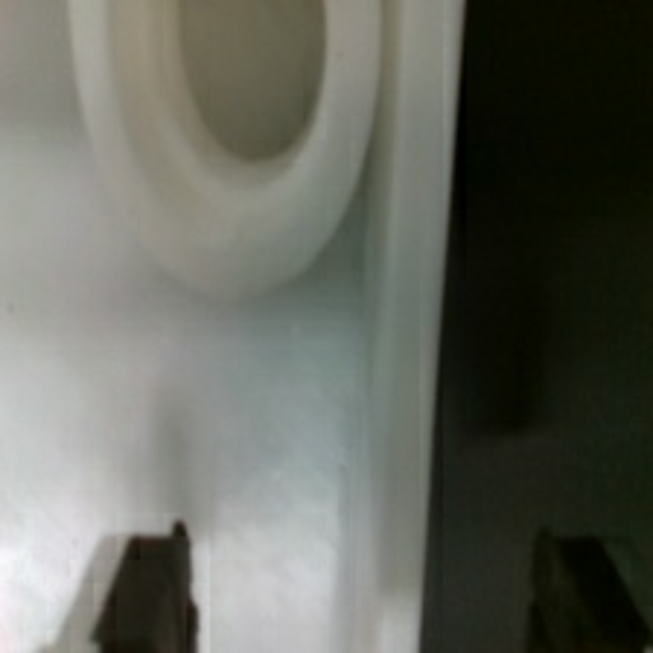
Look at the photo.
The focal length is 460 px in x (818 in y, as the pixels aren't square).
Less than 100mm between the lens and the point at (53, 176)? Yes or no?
Yes
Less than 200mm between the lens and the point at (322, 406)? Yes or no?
Yes
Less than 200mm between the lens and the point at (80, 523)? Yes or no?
Yes
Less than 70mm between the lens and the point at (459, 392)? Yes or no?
No
